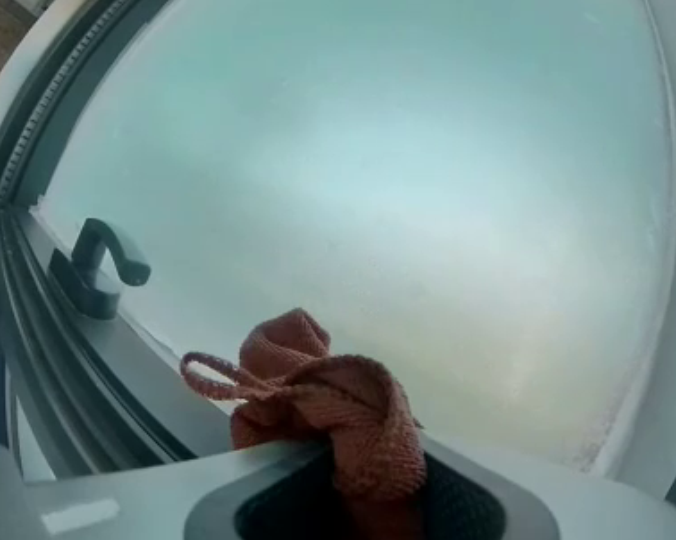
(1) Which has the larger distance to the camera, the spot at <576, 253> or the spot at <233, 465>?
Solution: the spot at <576, 253>
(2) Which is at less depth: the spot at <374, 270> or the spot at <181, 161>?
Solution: the spot at <374, 270>
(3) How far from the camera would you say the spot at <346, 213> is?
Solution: 15 cm
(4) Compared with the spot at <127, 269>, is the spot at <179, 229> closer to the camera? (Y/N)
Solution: N
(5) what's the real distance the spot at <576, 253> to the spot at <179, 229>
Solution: 25 cm
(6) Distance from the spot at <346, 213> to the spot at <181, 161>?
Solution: 16 cm
